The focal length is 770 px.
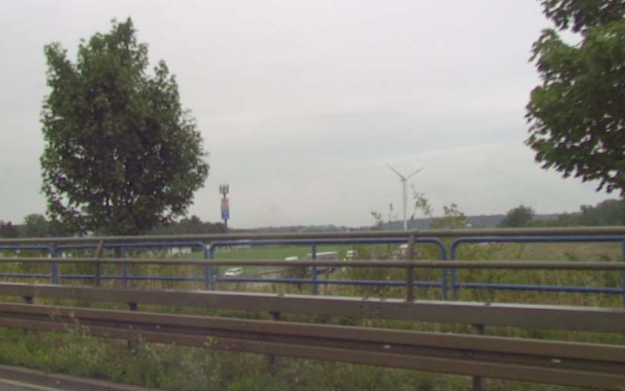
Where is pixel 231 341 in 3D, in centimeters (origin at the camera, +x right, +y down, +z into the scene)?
(-78, 135, 726)

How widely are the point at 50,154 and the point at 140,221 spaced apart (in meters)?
2.86

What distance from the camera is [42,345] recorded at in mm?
9010

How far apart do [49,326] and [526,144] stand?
313 inches

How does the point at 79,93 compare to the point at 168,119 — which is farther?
the point at 168,119

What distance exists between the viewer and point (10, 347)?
358 inches

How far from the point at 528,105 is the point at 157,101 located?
10.4 meters

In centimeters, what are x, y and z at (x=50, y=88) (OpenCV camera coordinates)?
(-615, -245, 1746)

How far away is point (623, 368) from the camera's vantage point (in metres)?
5.60

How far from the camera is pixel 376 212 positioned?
14.6 metres

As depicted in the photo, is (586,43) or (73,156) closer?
(586,43)

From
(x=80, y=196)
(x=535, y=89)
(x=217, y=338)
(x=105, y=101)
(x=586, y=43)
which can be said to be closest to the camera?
(x=217, y=338)

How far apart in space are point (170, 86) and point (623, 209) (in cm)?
1087

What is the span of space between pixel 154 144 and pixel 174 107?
1153 millimetres

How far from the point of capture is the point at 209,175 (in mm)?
18550

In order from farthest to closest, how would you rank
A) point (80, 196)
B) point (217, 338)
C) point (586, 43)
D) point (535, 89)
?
1. point (80, 196)
2. point (535, 89)
3. point (586, 43)
4. point (217, 338)

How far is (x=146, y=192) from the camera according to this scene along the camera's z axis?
18391 mm

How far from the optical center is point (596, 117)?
12.0m

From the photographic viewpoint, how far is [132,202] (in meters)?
18.0

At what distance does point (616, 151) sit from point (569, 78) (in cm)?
142

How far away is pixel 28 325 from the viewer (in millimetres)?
8962

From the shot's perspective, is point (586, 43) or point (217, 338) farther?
point (586, 43)

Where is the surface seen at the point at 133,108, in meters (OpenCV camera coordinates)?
(-4.16, -1.95, 17.43)
